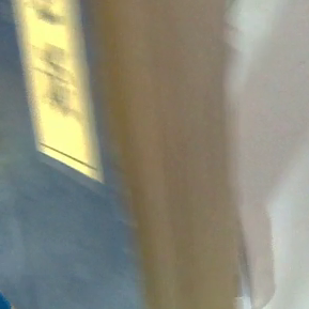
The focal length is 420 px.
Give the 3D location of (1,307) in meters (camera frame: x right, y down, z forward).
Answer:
(-0.299, 0.298, 0.794)

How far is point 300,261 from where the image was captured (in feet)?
1.223

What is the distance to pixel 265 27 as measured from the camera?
18.91 inches

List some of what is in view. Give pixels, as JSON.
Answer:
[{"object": "page block", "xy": [168, 198]}]

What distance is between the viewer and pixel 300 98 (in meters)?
0.413

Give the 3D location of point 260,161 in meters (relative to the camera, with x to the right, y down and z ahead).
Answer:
(0.111, 0.007, 0.445)

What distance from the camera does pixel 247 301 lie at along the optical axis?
421 millimetres

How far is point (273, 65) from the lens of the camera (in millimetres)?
457

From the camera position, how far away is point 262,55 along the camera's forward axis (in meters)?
0.475

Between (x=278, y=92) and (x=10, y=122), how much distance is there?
0.365 meters

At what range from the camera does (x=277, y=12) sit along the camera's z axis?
466 millimetres

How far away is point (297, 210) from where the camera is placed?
1.269ft
